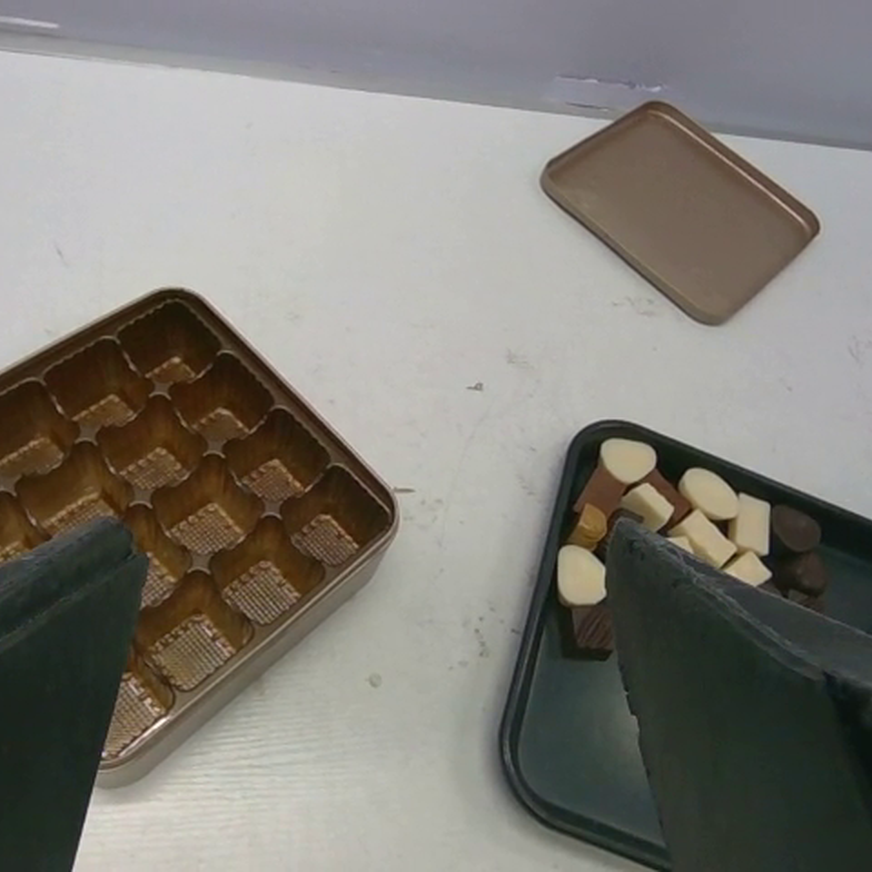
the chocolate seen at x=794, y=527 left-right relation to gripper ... Right.
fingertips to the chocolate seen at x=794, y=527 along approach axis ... 7.3 inches.
